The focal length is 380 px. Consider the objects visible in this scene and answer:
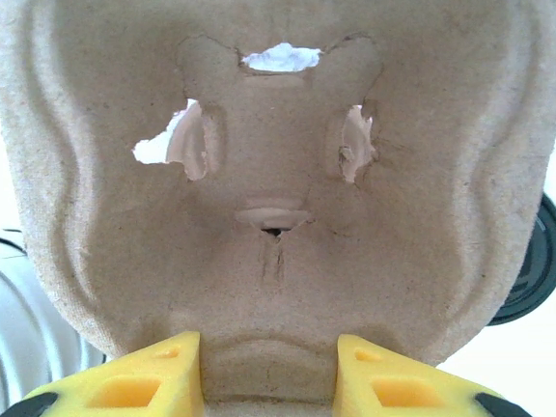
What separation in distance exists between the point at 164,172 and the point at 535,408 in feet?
0.92

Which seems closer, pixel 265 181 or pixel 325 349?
pixel 325 349

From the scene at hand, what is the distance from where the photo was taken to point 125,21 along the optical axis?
8.2cm

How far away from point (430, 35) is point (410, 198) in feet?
0.12

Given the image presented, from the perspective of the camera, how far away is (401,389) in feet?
0.24

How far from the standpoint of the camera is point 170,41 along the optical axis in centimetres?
9.4

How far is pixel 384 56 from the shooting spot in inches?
3.64

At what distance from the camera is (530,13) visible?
7.0cm

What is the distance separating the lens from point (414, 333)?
8.9 centimetres

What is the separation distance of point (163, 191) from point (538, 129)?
0.292 feet

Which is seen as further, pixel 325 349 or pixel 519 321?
pixel 519 321

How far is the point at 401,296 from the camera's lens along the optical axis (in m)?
0.10

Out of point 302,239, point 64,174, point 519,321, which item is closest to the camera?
point 64,174

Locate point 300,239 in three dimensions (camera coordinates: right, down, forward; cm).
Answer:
(0.7, 0.9, 11.2)

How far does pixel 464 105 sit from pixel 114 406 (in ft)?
0.30

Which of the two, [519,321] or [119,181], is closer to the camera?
[119,181]

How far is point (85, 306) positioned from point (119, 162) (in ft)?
0.11

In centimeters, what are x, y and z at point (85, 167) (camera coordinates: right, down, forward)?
(-4.1, -0.9, 7.9)

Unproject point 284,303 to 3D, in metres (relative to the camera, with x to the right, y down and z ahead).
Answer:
(0.001, 0.023, 0.094)

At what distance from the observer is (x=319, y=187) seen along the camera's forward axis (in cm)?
11.7

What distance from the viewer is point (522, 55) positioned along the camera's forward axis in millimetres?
72

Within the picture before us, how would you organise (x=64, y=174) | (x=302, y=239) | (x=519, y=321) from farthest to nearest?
(x=519, y=321) → (x=302, y=239) → (x=64, y=174)

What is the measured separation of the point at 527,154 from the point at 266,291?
0.211ft
